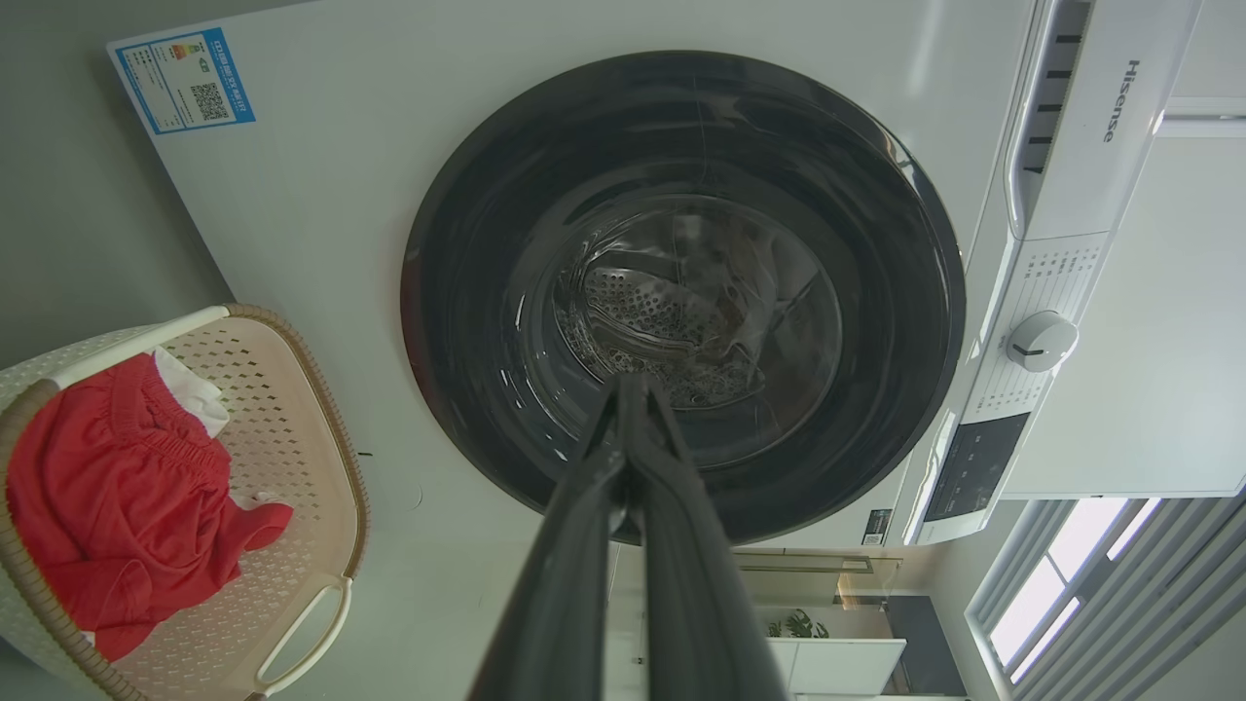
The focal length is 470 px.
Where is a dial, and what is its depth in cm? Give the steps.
Position in the image: (1042, 342)
Edge pixels: (1022, 367), (1058, 314)
Size in the image = sqrt((1058 - 1022)^2 + (367 - 314)^2) = 64 px
Actual size ≈ 5.3 cm
Distance = focal length * actual size / size in the image = 470 * 5.3 / 64 = 38.9 cm
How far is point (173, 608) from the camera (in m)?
0.387
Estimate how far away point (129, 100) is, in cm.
38.7
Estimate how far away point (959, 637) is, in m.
2.895
